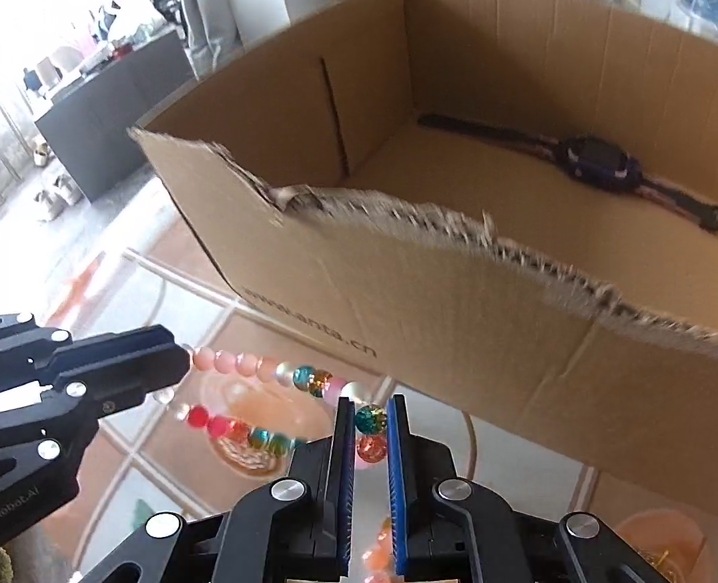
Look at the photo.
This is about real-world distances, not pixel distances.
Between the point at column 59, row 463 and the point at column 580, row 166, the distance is 27.2 cm.
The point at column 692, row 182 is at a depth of 20.3 cm.
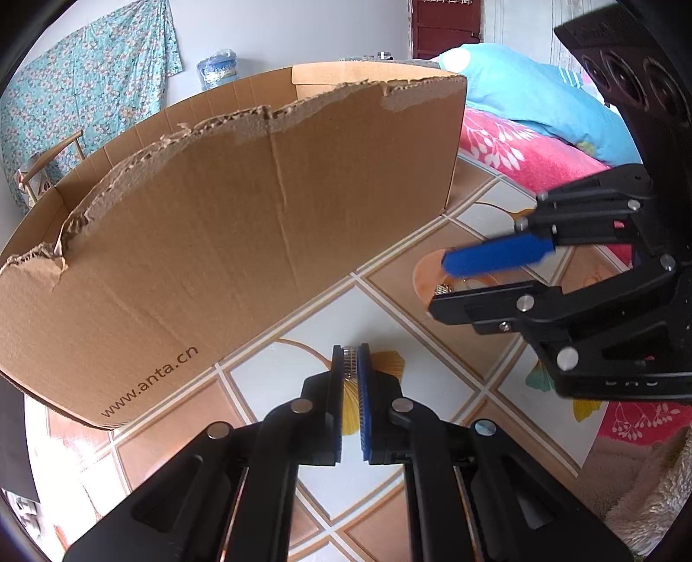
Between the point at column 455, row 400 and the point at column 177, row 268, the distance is 13.2 cm.
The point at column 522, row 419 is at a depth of 10.0 cm.
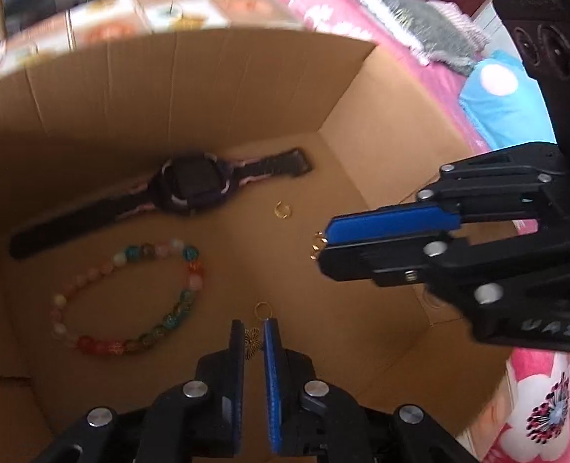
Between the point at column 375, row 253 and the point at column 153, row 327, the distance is 12.6 cm.
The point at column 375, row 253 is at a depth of 11.6 cm.
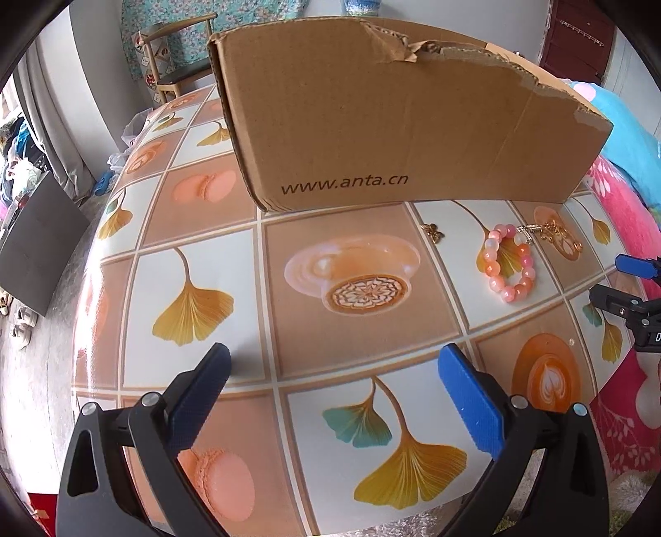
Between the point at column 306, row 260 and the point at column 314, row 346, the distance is 4.8 cm.
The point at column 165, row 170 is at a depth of 19.3 cm.
